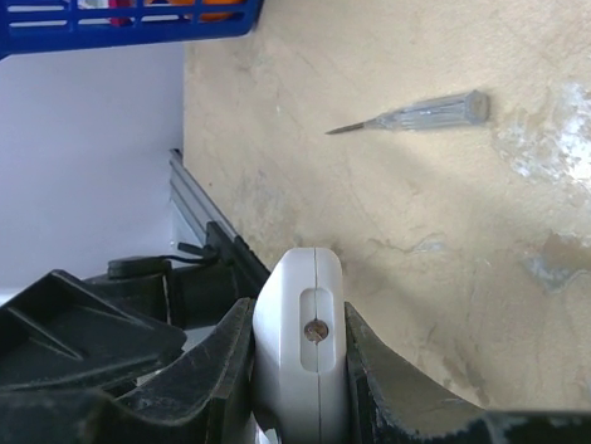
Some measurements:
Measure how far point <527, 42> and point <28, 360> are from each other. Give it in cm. 22 cm
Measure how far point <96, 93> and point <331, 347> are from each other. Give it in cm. 62 cm
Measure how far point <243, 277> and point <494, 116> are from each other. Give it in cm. 31 cm
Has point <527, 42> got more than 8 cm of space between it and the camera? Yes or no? yes
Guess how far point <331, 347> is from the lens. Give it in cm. 10 cm
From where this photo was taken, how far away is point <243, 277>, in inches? 18 in
